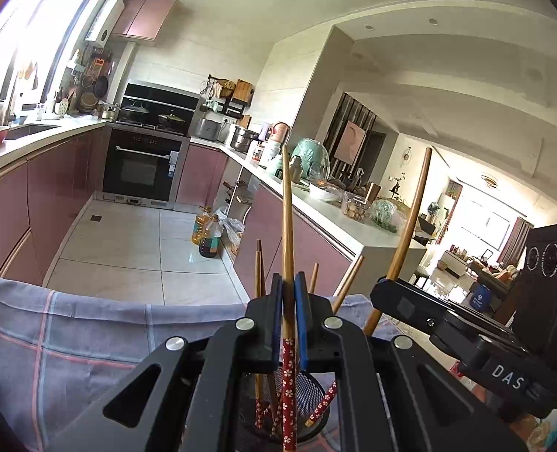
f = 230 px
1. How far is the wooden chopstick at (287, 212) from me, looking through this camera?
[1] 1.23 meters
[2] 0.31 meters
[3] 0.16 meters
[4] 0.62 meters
3
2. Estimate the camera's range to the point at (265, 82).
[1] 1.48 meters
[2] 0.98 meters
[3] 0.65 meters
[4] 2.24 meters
4
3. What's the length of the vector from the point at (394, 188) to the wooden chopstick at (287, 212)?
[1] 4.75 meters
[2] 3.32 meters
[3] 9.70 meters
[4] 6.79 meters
1
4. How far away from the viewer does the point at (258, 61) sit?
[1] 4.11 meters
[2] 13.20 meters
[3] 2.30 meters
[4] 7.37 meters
3
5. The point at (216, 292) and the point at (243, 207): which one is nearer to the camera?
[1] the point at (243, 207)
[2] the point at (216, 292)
2
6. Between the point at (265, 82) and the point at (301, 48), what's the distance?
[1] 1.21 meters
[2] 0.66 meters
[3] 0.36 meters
2
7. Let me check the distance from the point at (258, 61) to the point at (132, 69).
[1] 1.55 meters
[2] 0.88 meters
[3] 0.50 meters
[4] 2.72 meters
1
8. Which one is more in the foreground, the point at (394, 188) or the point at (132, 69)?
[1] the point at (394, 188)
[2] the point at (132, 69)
2
